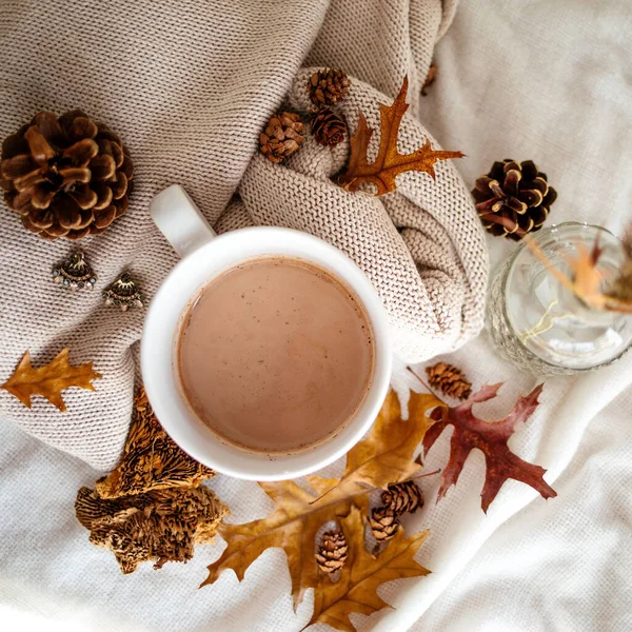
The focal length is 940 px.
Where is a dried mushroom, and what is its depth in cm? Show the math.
Pixel: (151, 524)
Opposite edges: (83, 526), (228, 513)
Span in the image = sqrt((228 - 83)**2 + (526 - 513)**2) = 146 px
Real span ~ 6.5 cm
Distance = focal length * real span / span in the image = 940 * 6.5 / 146 = 41.8 cm
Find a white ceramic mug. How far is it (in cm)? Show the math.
Pixel: (189, 287)
Opposite edges: (174, 185), (304, 472)
Span in the image = sqrt((304 - 174)**2 + (472 - 185)**2) = 315 px
Real span ~ 12.2 cm
Distance = focal length * real span / span in the image = 940 * 12.2 / 315 = 36.4 cm
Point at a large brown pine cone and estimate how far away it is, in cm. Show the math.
Pixel: (513, 198)
Opposite edges: (482, 221), (546, 174)
Span in the image = sqrt((546 - 482)**2 + (221 - 174)**2) = 79 px
Real span ~ 3.5 cm
Distance = focal length * real span / span in the image = 940 * 3.5 / 79 = 41.6 cm
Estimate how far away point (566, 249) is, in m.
0.41
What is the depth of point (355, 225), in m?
0.39
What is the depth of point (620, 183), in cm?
43.4
